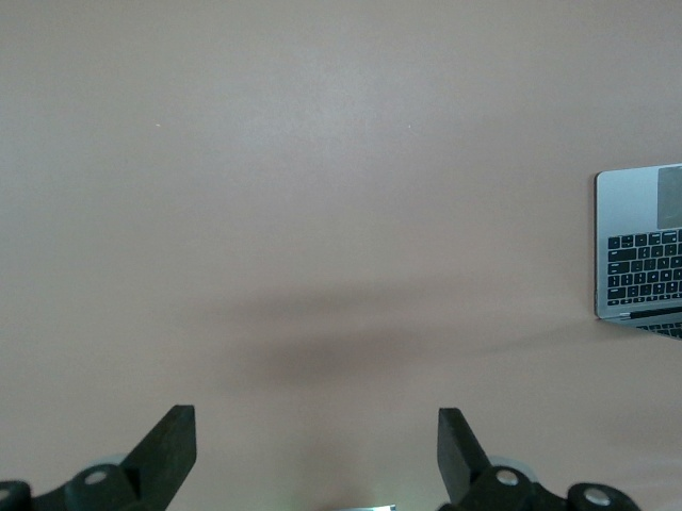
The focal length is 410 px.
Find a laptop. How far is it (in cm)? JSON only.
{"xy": [637, 201], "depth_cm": 56.5}
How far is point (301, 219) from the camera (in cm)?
56.2
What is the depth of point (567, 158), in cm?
55.8
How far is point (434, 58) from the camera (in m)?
0.531
